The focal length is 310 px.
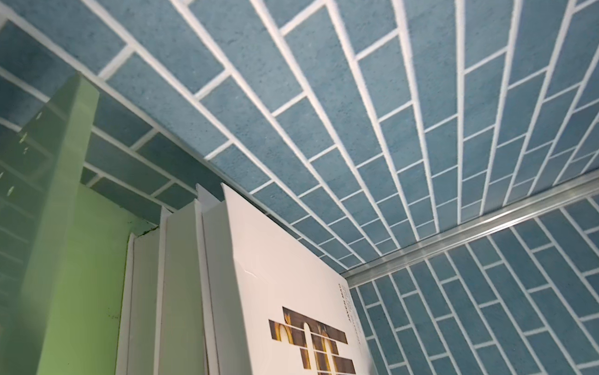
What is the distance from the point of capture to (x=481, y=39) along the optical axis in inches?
12.97

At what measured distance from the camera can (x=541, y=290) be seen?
687 millimetres

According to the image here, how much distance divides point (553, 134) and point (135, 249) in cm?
57.3

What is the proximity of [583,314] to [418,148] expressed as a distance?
0.48 meters

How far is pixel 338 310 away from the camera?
328 millimetres

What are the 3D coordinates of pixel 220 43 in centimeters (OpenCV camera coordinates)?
(-6.1, -10.0, 23.6)

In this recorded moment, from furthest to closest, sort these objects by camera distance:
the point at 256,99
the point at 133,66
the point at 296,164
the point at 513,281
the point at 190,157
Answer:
the point at 513,281 → the point at 296,164 → the point at 190,157 → the point at 256,99 → the point at 133,66

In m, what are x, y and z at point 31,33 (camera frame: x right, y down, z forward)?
(-0.174, -0.095, 0.180)

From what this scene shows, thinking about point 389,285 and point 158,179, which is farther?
point 389,285

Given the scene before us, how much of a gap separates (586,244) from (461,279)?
0.20 m

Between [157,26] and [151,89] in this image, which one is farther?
[151,89]

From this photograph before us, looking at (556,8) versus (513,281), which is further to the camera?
(513,281)

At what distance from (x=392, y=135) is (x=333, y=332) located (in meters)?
0.23

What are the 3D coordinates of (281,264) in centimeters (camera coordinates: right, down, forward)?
(-1.5, 5.7, 23.9)

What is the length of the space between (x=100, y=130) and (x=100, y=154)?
0.03m

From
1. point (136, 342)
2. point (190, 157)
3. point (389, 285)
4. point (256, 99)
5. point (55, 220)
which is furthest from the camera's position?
point (389, 285)

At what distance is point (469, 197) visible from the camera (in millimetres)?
641

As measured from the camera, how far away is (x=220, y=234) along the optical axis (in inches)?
7.65

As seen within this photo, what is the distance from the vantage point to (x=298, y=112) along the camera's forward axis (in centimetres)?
31.8

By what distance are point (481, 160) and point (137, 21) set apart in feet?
1.63

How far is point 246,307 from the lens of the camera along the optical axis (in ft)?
0.55

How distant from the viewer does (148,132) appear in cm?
27.2

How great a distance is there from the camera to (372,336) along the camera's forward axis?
757 mm
